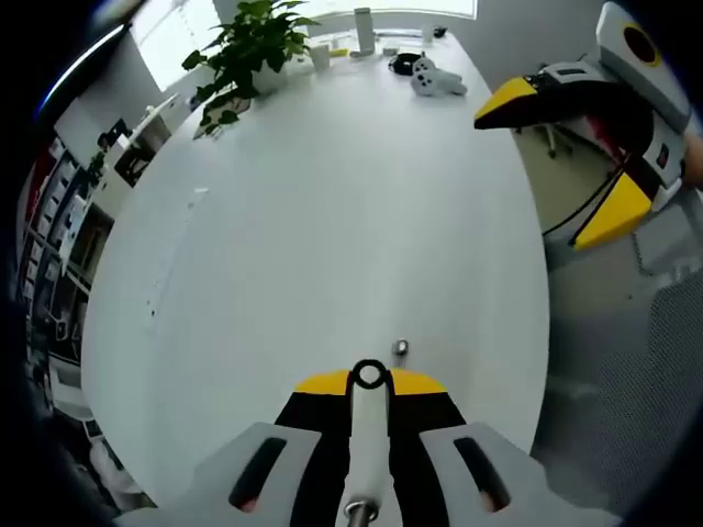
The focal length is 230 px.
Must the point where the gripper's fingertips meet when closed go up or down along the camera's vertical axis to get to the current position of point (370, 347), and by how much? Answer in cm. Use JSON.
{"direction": "down", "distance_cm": 3.1}

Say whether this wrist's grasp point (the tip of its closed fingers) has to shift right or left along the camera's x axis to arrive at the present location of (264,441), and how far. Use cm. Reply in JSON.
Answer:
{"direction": "left", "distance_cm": 2.8}

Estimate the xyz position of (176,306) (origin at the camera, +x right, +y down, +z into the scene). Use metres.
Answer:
(-0.303, 0.061, 0.278)

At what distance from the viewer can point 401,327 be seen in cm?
23.4

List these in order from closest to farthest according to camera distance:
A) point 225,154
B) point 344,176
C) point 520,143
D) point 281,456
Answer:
point 281,456 → point 344,176 → point 225,154 → point 520,143

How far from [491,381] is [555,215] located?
1.382m

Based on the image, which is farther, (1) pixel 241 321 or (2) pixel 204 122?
(2) pixel 204 122

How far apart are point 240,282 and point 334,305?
137mm

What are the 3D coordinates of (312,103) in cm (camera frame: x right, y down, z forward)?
(-12.6, -39.0, 44.1)

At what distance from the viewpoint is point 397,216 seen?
28.5 cm

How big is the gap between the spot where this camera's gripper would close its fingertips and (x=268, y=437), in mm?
76

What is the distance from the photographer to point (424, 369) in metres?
0.214

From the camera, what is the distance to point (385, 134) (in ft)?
1.164

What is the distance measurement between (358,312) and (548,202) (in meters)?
1.481

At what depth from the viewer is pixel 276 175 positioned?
13.68 inches

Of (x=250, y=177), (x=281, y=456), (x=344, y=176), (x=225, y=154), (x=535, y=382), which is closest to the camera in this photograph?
(x=281, y=456)

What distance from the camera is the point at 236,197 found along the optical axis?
343 mm

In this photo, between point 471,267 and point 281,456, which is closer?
point 281,456

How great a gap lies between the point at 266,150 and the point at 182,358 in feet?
1.294

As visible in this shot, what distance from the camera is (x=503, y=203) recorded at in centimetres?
27.4

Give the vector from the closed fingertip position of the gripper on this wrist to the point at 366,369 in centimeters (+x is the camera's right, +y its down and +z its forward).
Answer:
(0.3, 5.2, 9.7)

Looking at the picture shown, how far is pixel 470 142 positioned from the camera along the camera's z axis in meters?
0.328

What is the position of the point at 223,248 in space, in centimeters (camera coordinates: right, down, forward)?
(-21.4, -3.0, 30.4)

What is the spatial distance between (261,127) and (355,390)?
55.0 centimetres

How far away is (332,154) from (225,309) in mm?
286

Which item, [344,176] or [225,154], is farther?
[225,154]

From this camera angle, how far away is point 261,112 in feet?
1.547
